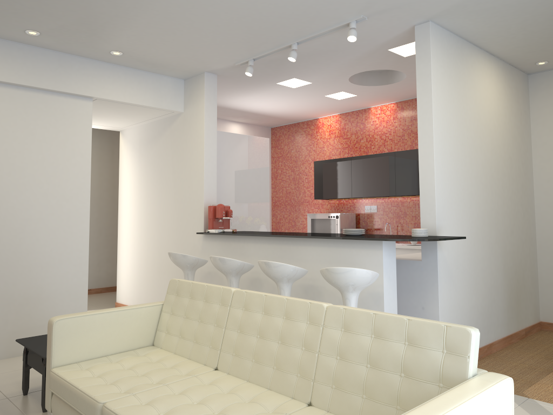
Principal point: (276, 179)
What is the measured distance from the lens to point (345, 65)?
574 centimetres

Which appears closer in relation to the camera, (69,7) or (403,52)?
(69,7)

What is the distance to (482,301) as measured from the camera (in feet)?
15.8

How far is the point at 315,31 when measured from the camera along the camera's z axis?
4.68 m

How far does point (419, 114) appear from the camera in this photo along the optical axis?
4445mm

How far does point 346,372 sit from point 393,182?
507cm

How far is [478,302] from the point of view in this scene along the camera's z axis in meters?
4.75

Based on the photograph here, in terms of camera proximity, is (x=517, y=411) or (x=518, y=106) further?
(x=518, y=106)

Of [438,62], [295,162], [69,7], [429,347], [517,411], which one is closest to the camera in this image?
[429,347]

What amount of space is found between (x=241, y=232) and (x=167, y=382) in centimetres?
287

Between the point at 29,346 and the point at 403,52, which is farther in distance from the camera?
the point at 403,52

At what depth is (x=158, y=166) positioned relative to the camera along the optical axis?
21.8ft

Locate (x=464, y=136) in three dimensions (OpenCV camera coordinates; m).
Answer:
(1.87, -0.42, 4.76)

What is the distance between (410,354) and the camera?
2.10 meters

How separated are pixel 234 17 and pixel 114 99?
2.05m

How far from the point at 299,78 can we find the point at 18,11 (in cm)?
329

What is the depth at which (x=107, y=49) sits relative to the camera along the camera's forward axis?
5158 millimetres

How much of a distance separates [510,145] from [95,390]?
16.3 feet

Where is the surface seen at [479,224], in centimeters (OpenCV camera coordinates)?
(207, 46, 487)

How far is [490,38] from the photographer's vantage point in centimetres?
489

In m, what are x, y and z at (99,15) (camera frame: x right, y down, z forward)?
(-1.59, -1.47, 4.29)

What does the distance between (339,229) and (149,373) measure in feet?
16.6

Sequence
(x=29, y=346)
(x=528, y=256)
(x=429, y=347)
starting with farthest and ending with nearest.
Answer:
1. (x=528, y=256)
2. (x=29, y=346)
3. (x=429, y=347)
